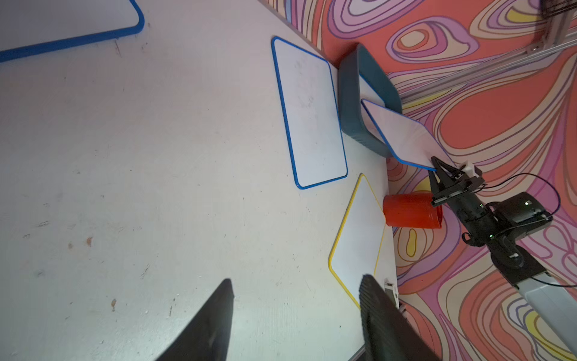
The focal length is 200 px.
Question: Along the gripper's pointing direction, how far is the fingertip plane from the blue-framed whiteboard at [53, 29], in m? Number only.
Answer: 0.17

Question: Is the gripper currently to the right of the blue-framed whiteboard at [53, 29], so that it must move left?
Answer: Yes.

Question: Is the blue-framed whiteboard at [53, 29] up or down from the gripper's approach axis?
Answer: up

